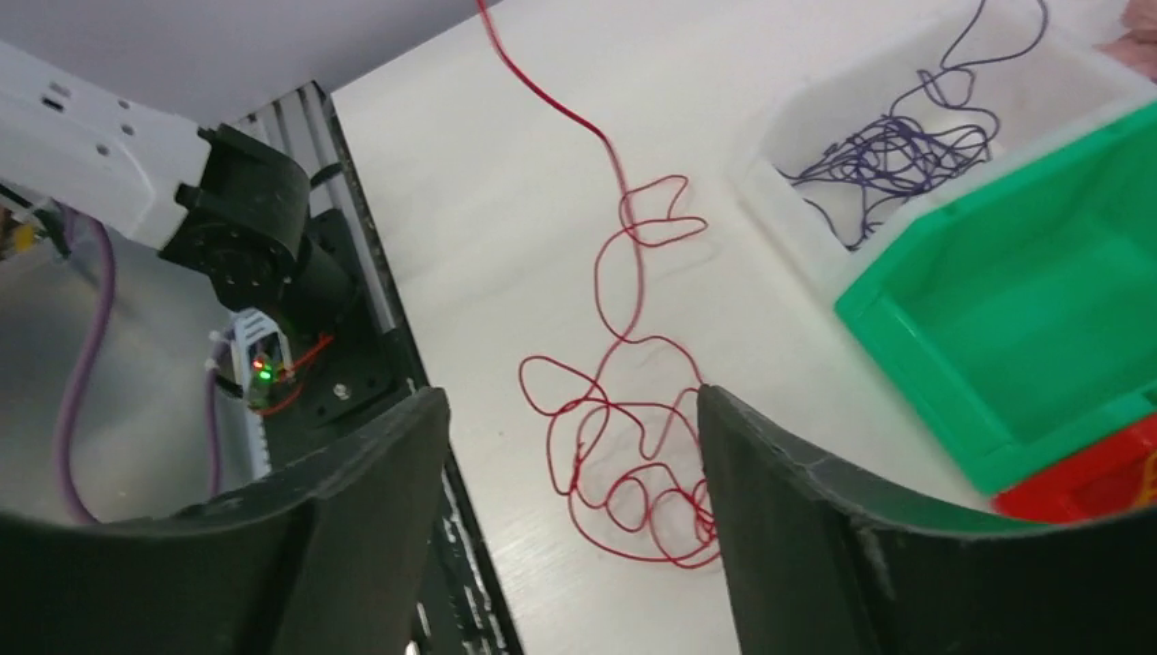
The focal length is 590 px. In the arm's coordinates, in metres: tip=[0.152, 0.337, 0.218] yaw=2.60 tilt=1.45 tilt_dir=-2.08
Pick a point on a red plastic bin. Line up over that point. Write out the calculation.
Red plastic bin: at (1099, 483)
Where the gripper would land: (667, 555)
Gap right in the picture: about 0.190 m
Gap up in the picture: about 0.012 m
Picture right, in the arm's axes = (cos(yaw), sin(yaw)) = (cos(2.60), sin(2.60)) = (-0.857, 0.516)
Picture up, in the arm's axes = (-sin(yaw), cos(yaw)) = (-0.516, -0.857)
Move = gap right * picture right + gap up * picture up = 0.190 * (-0.857, 0.516) + 0.012 * (-0.516, -0.857) = (-0.169, 0.088) m
Goal = tip + move = (0.152, 0.337) + (-0.169, 0.088) = (-0.017, 0.425) m
Length of the move = sqrt((-0.169)^2 + 0.088^2) = 0.191 m
Lined up before the move (within 0.02 m)? 0.191 >= 0.02, so no
